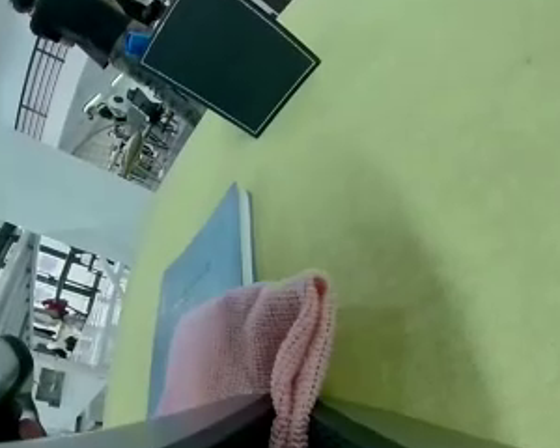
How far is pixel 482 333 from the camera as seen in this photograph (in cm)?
6.2

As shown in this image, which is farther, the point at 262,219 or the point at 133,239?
the point at 133,239

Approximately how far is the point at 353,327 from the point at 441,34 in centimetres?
14.4

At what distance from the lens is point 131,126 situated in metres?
4.11

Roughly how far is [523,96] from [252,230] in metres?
0.16

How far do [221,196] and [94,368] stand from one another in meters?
0.91

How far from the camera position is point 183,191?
1.286 ft

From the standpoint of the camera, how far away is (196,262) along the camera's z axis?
21.1 cm

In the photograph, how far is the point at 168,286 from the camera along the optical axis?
9.83 inches

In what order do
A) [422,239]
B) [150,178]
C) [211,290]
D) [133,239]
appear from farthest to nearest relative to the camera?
[150,178], [133,239], [211,290], [422,239]

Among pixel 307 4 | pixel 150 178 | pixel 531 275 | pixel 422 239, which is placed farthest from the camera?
pixel 150 178

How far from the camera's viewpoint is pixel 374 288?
0.10 m

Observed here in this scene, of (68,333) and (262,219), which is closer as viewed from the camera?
(262,219)

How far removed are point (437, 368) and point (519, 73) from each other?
0.350ft

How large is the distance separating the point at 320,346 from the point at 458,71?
12.6 cm

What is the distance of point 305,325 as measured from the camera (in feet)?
0.32

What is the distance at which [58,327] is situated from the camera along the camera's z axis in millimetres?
4209

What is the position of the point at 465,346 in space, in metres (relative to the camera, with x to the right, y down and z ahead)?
(0.051, 0.033, 0.064)

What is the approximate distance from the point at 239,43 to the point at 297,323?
194 mm

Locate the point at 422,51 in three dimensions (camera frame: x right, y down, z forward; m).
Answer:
(0.070, -0.088, 0.123)

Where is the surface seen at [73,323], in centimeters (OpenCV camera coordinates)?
(-377.0, 172.5, 428.6)

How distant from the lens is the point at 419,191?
97 millimetres

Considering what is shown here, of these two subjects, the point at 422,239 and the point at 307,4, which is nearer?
the point at 422,239
